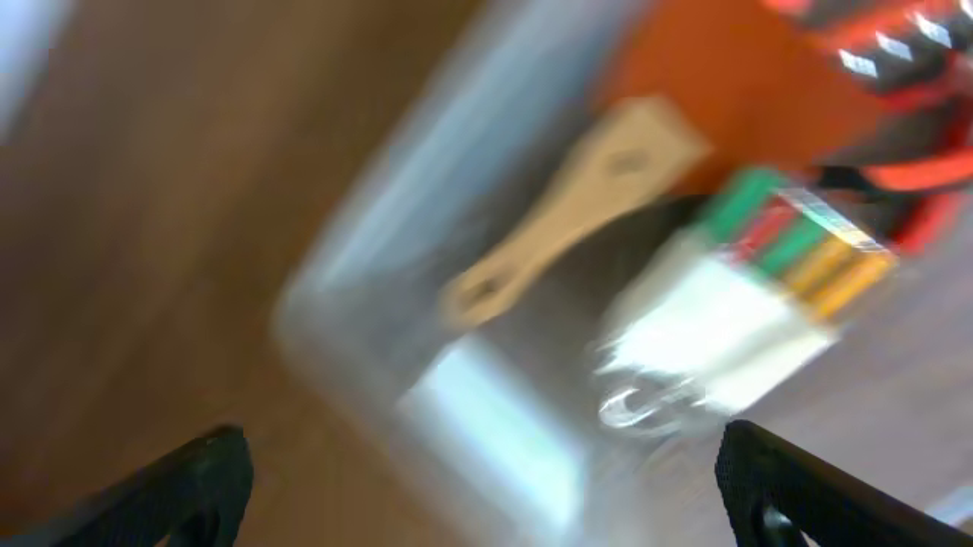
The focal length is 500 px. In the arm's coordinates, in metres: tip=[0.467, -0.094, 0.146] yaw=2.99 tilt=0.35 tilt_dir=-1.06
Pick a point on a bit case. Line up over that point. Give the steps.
Bit case: at (745, 297)
Where the gripper would land: (554, 289)
Error right in the image ≈ 0.073 m
Error up in the image ≈ 0.011 m
Image right, in the arm's axes = (cos(yaw), sin(yaw)) = (cos(2.99), sin(2.99)) = (-0.989, 0.151)
Image up, in the arm's axes = (-sin(yaw), cos(yaw)) = (-0.151, -0.989)
Move = error right * image right + error up * image up = 0.073 * (-0.989, 0.151) + 0.011 * (-0.151, -0.989) = (-0.074, 0.000) m
Goal = tip + move = (0.467, -0.094) + (-0.074, 0.000) = (0.393, -0.094) m
Distance to move = sqrt((-0.074)^2 + 0.000^2) = 0.074 m
Lined up to begin with (within 0.02 m)? 0.074 >= 0.02, so no
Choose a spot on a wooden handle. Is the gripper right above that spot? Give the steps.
Wooden handle: at (570, 221)
Where the gripper would land: (554, 289)
Error right in the image ≈ 0.008 m
Error up in the image ≈ 0.036 m
Image right, in the arm's axes = (cos(yaw), sin(yaw)) = (cos(2.99), sin(2.99)) = (-0.989, 0.151)
Image up, in the arm's axes = (-sin(yaw), cos(yaw)) = (-0.151, -0.989)
Move = error right * image right + error up * image up = 0.008 * (-0.989, 0.151) + 0.036 * (-0.151, -0.989) = (-0.013, -0.034) m
Goal = tip + move = (0.467, -0.094) + (-0.013, -0.034) = (0.454, -0.128) m
Distance to move = sqrt((-0.013)^2 + (-0.034)^2) = 0.036 m
Lined up (within 0.02 m)? 0.036 >= 0.02, so no
